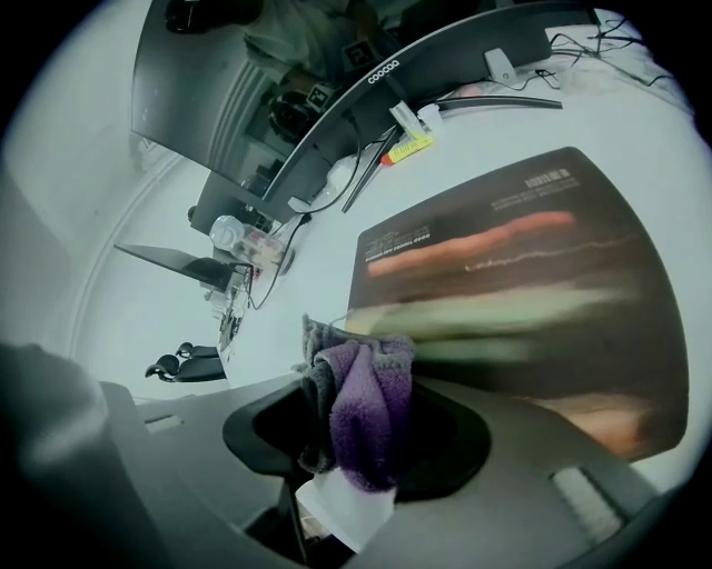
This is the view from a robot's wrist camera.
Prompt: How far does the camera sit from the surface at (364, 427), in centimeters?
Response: It's 6.1 centimeters away.

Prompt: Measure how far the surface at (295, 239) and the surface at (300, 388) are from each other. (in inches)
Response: I'd say 16.0 inches.

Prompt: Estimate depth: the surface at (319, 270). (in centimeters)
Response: That's 25.1 centimeters.

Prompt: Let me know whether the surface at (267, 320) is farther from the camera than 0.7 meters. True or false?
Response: false

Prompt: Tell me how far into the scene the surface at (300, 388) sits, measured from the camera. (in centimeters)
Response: It's about 7.9 centimeters away.

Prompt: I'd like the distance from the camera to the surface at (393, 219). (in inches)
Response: Close to 6.7 inches.

